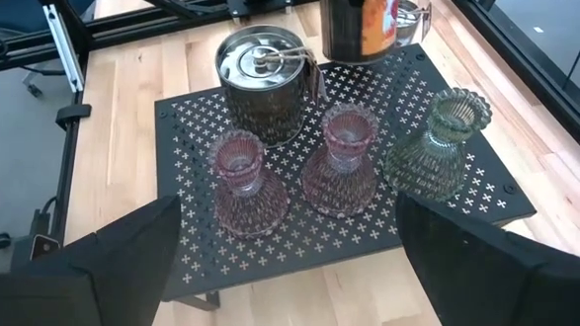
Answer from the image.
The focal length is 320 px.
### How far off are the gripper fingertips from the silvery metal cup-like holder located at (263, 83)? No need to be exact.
Looks like 16 cm.

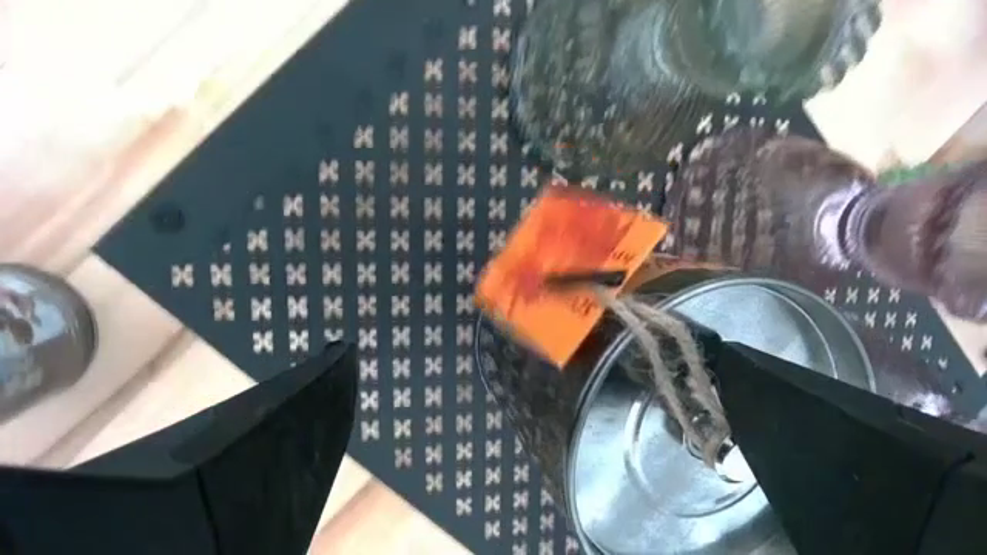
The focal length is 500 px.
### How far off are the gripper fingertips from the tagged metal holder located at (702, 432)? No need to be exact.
Looks like 4 cm.

